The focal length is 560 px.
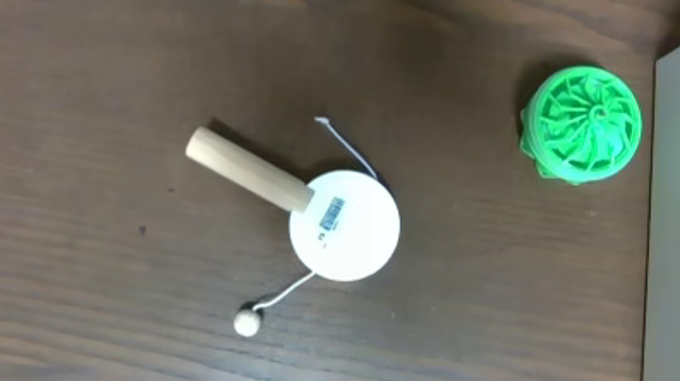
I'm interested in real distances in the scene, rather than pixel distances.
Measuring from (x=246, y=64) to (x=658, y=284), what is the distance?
221 millimetres

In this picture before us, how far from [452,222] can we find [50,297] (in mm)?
189

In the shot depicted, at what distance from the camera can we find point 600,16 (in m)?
0.28

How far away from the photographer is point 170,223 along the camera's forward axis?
0.866 feet

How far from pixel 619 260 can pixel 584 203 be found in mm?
32

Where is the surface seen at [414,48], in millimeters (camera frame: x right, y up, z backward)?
(37, 68, -274)

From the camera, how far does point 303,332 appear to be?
25.7 cm

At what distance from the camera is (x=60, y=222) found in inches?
10.41

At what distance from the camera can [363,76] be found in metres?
0.27

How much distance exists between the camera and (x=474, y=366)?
10.04 inches

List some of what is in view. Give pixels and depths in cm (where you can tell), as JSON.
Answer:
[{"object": "green ball", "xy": [586, 122], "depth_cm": 24.1}, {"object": "string", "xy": [296, 284]}]

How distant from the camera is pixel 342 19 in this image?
27.6cm

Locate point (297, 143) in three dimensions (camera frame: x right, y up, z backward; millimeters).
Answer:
(-19, 22, -268)

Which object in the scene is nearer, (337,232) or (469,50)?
(337,232)

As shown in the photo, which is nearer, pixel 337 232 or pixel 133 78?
pixel 337 232

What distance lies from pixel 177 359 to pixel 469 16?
21.4cm

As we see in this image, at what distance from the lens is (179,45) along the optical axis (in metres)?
0.28
